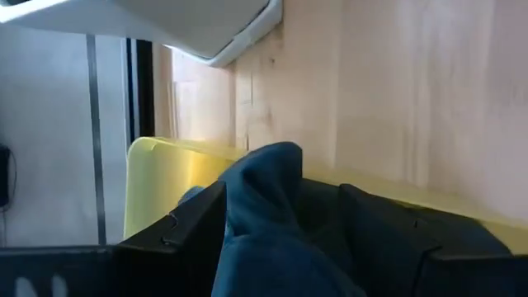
TCP correction for the dark blue hat located at (264, 178):
11mm left, 1mm up
the dark blue hat located at (264, 178) offset from the fingertips along pointing direction:
15mm
